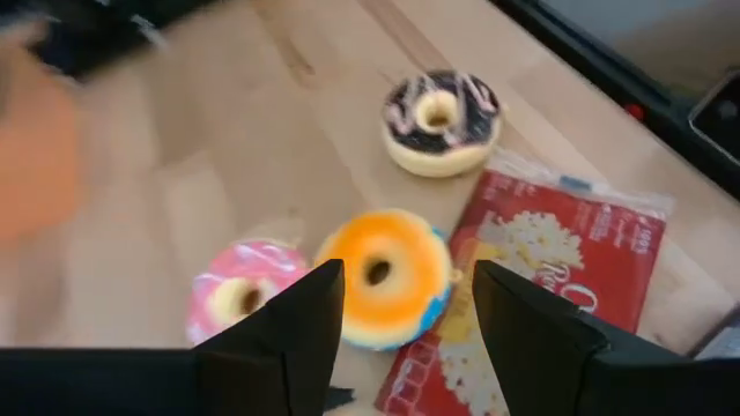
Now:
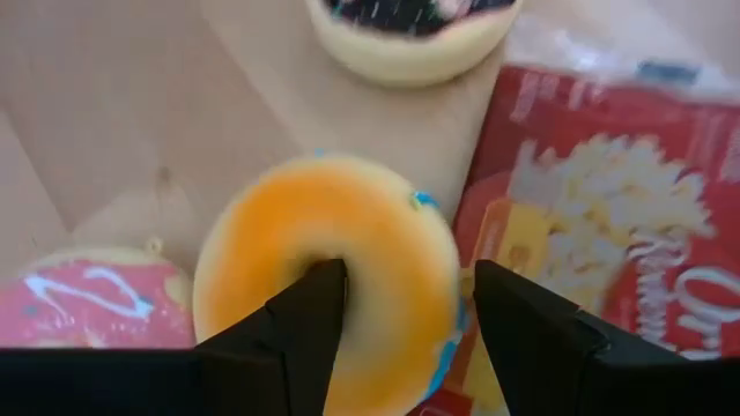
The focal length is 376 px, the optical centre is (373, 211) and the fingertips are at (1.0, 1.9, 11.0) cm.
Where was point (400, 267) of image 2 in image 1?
[419, 261]
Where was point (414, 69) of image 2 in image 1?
[434, 169]
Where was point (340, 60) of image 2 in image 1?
[397, 162]
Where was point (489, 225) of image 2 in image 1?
[465, 251]
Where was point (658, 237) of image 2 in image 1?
[554, 266]
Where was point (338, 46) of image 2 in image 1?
[396, 155]
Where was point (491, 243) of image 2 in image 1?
[465, 259]
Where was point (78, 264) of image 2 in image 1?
[256, 243]
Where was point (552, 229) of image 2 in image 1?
[498, 257]
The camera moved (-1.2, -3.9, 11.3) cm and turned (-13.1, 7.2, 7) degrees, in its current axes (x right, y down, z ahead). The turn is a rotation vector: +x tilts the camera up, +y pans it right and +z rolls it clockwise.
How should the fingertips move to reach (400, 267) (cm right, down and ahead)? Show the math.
Match in image 1: (419, 261)
Lens distortion: small
Corrected for the turn = (419, 261) rotated by (13.1, -7.2, -7) degrees = (372, 172)
Parallax in y = 172 − 267 = -95 px
Pixels from centre = 172 − 211 = -39 px
Depth = (focal length × move down − pixels from centre × move ahead) ÷ parallax = (376 × (-3.9) − (-39) × 11.3) ÷ (-95) = (-1466.4 − (-440.7)) ÷ (-95) = -1025.7 ÷ (-95) = 10.8 cm
Right of the camera = (x − centre x) × depth ÷ focal length = (400 − 373) × 10.8 ÷ 376 = 0.8 cm
Down from the camera = (y − centre y) × depth ÷ focal length = (267 − 211) × 10.8 ÷ 376 = 1.6 cm
From the fingertips = (right, down, depth) − fingertips = (0.8, 1.6, 10.8) − (1.0, 1.9, 11.0) = (-0.2, -0.3, -0.2) cm
Would closing now pinch that exact spot? yes
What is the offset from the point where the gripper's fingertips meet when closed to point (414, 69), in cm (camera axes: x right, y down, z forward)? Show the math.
Match in image 1: (434, 169)
Lens distortion: small
Corrected for the turn = (434, 169) rotated by (13.1, -7.2, -7) degrees = (377, 75)
Parallax in x = 377 − 414 = -37 px
Pixels from centre = 377 − 373 = 4 px
Depth = (focal length × move right − pixels from centre × move ahead) ÷ parallax = (376 × (-1.2) − 4 × 11.3) ÷ (-37) = (-451.2 − 45.2) ÷ (-37) = -496.4 ÷ (-37) = 13.4 cm
Right of the camera = (x − centre x) × depth ÷ focal length = (414 − 373) × 13.4 ÷ 376 = 1.5 cm
Down from the camera = (y − centre y) × depth ÷ focal length = (69 − 211) × 13.4 ÷ 376 = -5.1 cm
From the fingertips = (right, down, depth) − fingertips = (1.5, -5.1, 13.4) − (1.0, 1.9, 11.0) = (0.5, -7.0, 2.4) cm
Would closing now pinch that exact spot? no
